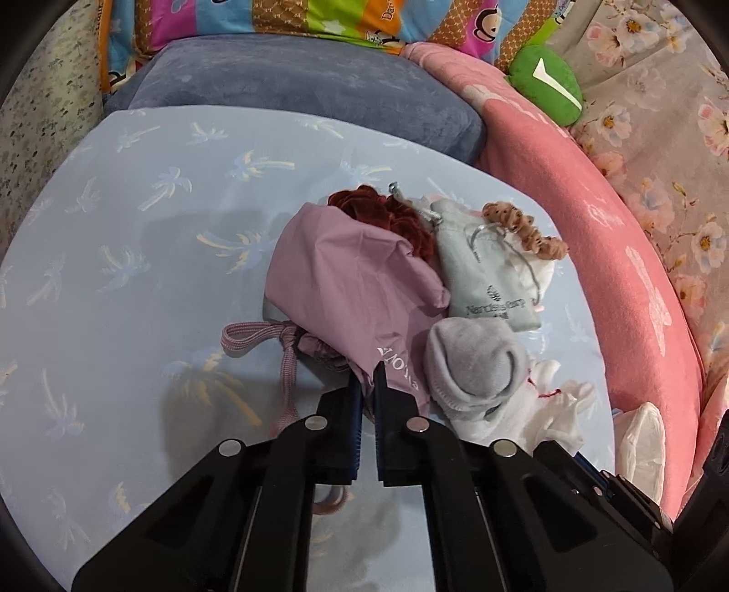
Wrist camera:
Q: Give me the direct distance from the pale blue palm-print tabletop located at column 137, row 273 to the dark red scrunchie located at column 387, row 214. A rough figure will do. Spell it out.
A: seven inches
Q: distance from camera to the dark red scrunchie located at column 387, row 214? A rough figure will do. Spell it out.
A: seven inches
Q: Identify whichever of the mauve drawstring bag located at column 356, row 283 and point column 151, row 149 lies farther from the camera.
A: point column 151, row 149
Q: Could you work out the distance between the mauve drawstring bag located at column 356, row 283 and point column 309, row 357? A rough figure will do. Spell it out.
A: two inches
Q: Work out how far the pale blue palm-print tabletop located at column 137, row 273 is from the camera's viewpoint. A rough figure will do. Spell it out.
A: five inches
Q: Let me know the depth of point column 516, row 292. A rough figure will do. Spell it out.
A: seven inches
